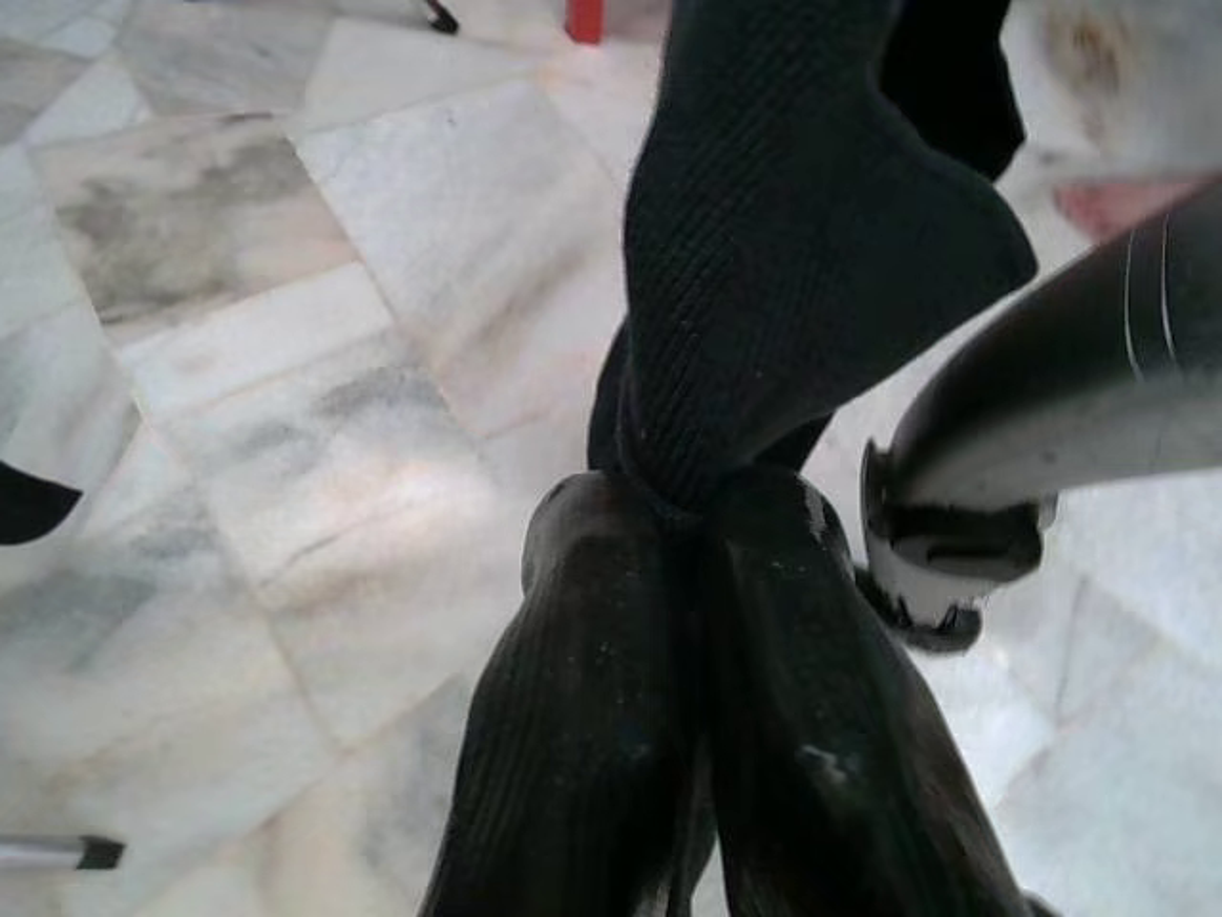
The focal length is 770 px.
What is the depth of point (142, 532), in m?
0.82
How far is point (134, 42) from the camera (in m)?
1.10
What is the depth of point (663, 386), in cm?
7.8
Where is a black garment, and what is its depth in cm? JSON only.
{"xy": [808, 247], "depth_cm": 7.3}
